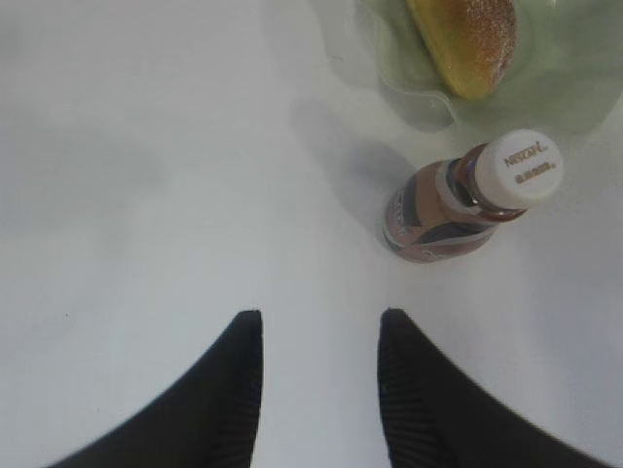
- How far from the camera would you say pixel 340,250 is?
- Depth: 35.2 cm.
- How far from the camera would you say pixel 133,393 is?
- Depth: 32.6 cm.
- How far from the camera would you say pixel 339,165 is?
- Depth: 36.3 cm.
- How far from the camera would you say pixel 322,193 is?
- Depth: 35.9 cm.
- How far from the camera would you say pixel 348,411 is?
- Depth: 33.3 cm.
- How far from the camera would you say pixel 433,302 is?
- Depth: 35.0 cm.
